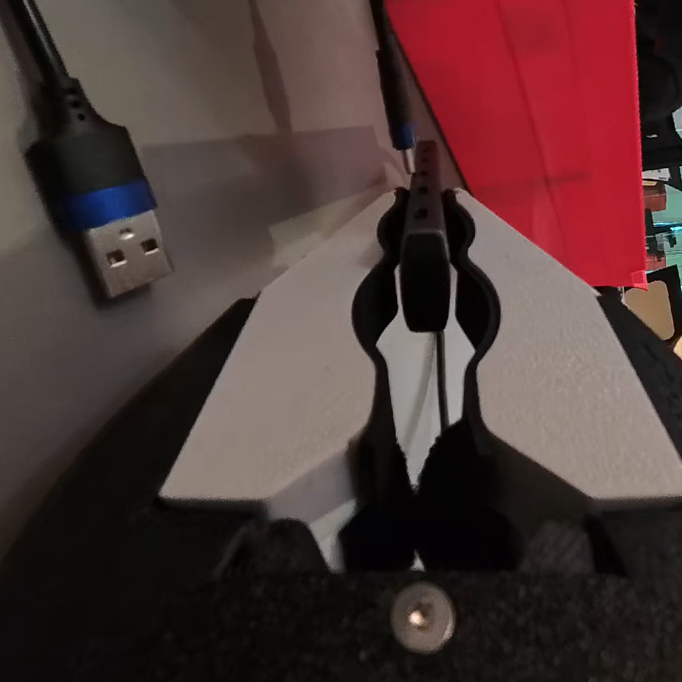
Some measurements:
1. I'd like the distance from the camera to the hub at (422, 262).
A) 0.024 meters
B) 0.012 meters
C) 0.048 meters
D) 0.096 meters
D)
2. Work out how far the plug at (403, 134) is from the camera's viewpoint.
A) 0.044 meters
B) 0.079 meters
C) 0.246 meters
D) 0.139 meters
D)
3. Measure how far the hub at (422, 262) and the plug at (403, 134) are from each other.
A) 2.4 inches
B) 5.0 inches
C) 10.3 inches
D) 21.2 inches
A)
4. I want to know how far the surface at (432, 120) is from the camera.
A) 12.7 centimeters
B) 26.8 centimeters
B)
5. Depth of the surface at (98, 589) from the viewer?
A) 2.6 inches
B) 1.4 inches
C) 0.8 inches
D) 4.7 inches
A)
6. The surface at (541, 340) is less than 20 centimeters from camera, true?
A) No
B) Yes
B)
